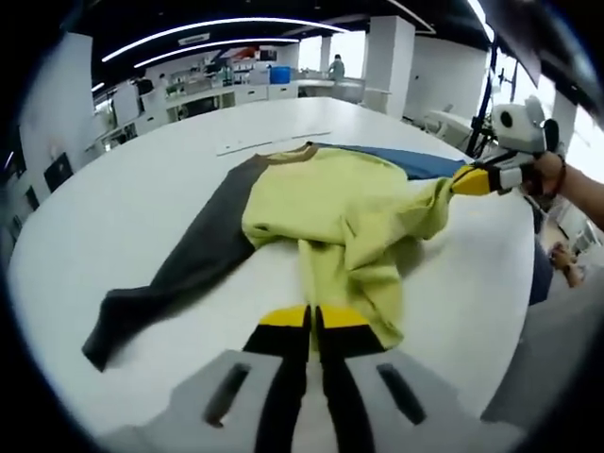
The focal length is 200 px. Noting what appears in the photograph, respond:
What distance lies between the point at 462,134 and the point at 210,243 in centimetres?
258.3

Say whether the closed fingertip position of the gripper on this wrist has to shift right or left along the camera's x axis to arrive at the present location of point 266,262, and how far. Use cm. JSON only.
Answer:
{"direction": "left", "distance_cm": 4.2}

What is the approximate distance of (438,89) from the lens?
3222mm

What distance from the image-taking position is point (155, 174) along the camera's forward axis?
0.333 m

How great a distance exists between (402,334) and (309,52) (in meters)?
7.254

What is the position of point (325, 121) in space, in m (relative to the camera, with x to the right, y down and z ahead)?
(0.049, -0.328, 0.592)

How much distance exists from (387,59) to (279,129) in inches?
169.71

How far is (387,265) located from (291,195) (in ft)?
0.504

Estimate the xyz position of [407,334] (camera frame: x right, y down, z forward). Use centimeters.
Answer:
(8.6, 10.0, 14.0)

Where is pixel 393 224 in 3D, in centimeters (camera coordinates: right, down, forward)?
(7.8, 0.2, 17.7)

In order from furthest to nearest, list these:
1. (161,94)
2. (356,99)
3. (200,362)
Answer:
1. (356,99)
2. (161,94)
3. (200,362)

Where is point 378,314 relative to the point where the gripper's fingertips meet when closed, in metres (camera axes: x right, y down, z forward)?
(0.058, 0.024, 0.017)

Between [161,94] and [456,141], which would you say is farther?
[456,141]

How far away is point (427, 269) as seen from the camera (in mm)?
193

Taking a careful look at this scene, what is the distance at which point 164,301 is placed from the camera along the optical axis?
142 mm

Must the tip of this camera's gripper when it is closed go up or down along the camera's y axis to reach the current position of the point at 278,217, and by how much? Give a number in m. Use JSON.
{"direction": "up", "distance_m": 0.055}

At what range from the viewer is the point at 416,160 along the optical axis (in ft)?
1.328

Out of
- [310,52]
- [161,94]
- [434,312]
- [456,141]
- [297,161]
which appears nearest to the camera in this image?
[434,312]

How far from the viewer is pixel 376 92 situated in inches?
121.39

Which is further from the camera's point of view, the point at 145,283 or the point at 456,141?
the point at 456,141

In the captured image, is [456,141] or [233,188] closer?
[233,188]

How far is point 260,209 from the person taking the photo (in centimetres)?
23.7

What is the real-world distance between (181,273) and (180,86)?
5422 mm

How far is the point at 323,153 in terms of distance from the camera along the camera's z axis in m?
0.364

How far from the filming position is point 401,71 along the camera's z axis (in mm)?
3062

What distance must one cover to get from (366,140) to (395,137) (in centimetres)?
13.4

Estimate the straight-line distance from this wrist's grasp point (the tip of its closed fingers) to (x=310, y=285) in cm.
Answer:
4.3
